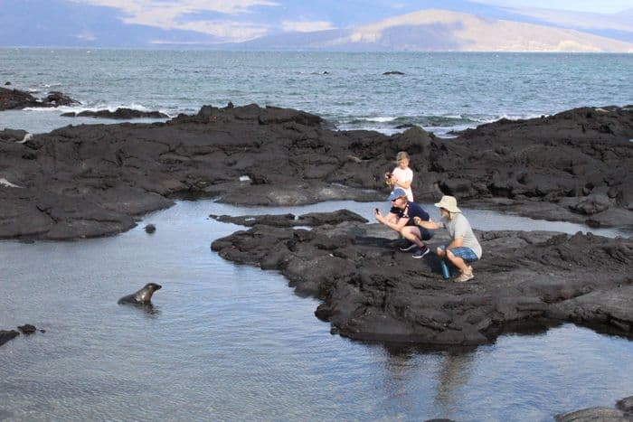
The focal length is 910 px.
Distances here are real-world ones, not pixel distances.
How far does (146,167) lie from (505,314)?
49.5 ft

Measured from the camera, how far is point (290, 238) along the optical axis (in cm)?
1659

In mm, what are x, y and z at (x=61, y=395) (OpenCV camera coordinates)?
(-2821, 2044, 10109)

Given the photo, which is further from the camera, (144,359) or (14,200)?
(14,200)

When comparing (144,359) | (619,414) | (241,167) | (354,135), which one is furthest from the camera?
(354,135)

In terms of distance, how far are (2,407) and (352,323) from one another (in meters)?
4.69

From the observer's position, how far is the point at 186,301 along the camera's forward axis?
13.6 m

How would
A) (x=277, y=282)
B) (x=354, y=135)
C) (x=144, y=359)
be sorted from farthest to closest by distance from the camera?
1. (x=354, y=135)
2. (x=277, y=282)
3. (x=144, y=359)

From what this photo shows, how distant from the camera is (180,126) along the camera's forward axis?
32281mm

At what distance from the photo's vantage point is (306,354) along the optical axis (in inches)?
450

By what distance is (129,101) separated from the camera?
59625 mm

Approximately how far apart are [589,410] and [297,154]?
20.4m

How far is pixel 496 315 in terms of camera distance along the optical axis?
41.8ft

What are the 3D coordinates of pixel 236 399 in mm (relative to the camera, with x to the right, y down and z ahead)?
(-881, 2080, 10039)

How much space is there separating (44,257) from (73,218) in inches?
90.2

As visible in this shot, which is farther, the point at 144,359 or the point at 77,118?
the point at 77,118

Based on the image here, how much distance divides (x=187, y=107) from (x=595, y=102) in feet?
93.3

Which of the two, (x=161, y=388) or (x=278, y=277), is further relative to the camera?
(x=278, y=277)

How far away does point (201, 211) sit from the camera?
69.8 feet

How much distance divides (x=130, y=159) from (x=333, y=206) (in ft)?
24.6

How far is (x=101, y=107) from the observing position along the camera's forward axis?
53.7 meters

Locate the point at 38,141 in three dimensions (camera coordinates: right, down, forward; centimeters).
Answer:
(-861, -216, 2827)

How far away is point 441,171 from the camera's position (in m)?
25.8
